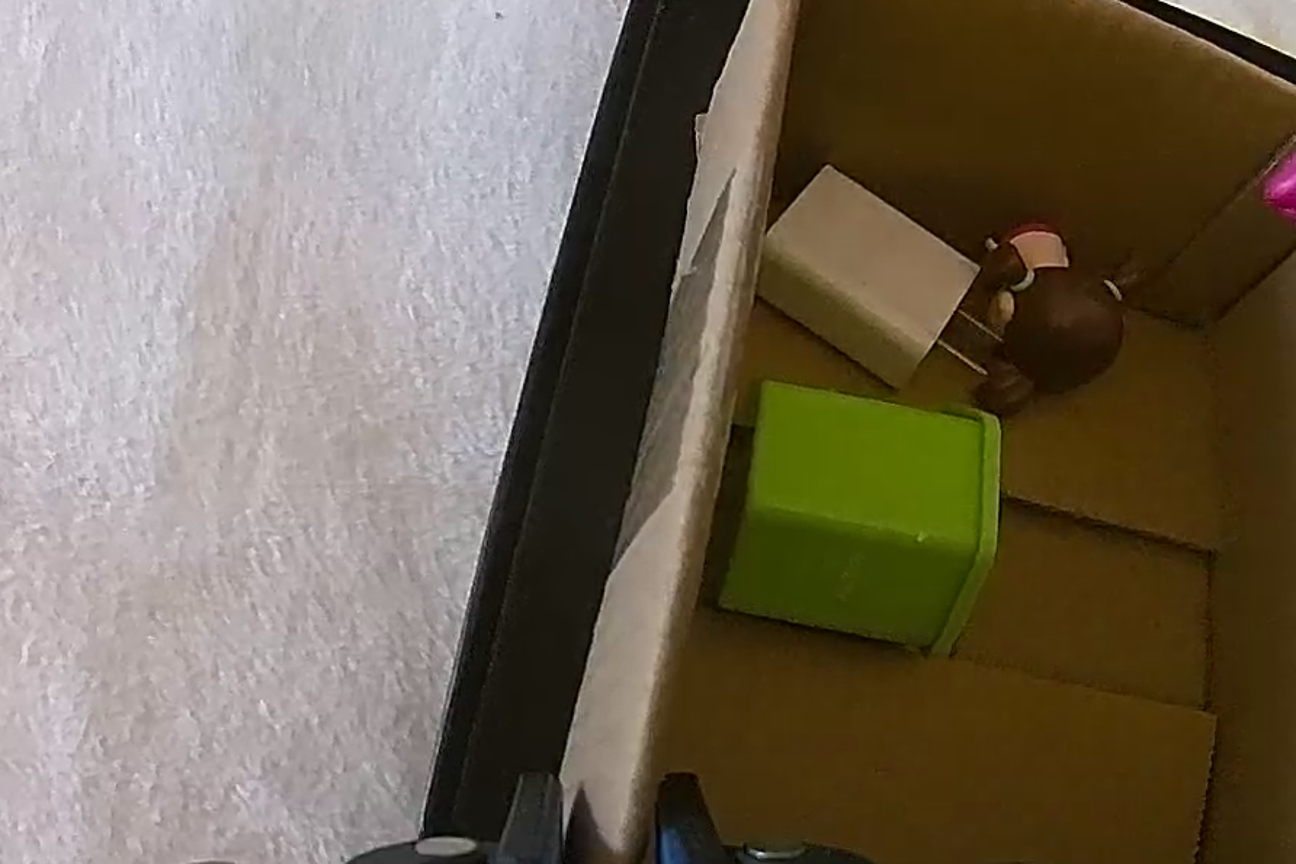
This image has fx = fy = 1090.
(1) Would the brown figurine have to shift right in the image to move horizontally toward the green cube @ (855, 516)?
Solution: no
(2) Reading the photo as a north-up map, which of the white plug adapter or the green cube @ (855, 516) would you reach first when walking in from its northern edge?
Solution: the white plug adapter
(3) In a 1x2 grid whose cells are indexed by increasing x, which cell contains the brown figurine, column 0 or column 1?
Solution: column 1
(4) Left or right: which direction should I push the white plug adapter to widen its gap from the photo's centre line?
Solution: right
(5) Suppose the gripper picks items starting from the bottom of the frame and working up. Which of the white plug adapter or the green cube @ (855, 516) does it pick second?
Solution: the white plug adapter
